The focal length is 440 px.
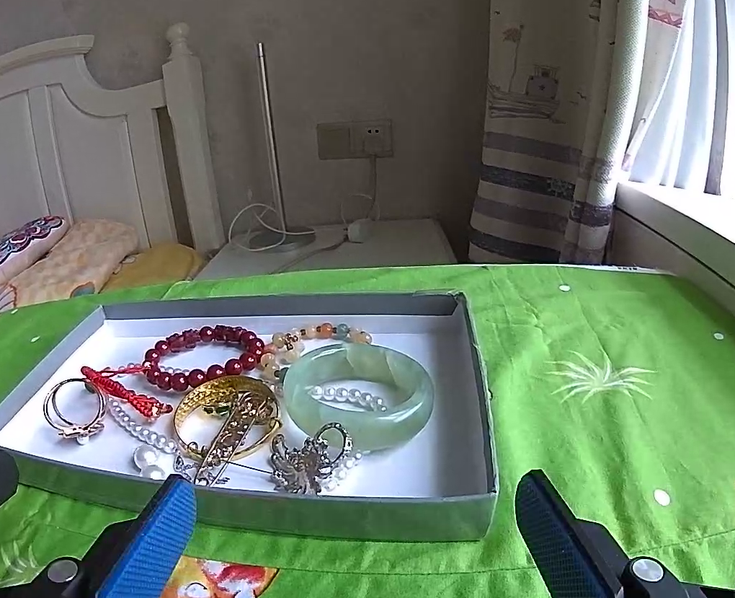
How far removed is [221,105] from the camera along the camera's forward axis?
37.96 inches

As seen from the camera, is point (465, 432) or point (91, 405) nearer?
point (465, 432)

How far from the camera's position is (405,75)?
936 millimetres

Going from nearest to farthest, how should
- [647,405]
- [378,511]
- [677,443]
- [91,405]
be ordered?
[378,511], [677,443], [647,405], [91,405]

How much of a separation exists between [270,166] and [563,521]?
97.4cm

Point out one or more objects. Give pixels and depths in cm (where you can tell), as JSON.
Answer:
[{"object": "white floor", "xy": [442, 459], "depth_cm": 20.2}, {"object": "green cartoon-print cloth", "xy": [643, 391], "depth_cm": 23.4}, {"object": "dark red bead bracelet", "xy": [204, 355]}, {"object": "gold bangle", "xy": [190, 400]}, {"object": "silver brooch", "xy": [308, 459], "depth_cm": 18.9}, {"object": "pale jade bangle", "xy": [359, 402]}]

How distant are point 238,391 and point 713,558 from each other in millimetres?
264

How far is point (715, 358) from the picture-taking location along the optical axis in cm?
26.0

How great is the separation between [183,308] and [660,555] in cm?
34.1

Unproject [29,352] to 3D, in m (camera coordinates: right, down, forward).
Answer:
(-0.315, 0.038, 0.325)

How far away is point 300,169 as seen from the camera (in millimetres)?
1034

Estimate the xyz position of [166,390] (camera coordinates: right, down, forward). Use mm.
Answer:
(-130, 56, 262)

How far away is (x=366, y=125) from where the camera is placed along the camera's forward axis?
39.02 inches

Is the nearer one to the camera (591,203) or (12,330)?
(12,330)

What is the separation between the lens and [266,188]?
1.049 m

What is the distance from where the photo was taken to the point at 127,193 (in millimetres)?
1009

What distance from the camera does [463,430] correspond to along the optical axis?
21.6 centimetres

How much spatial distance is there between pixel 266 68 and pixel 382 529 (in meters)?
1.028
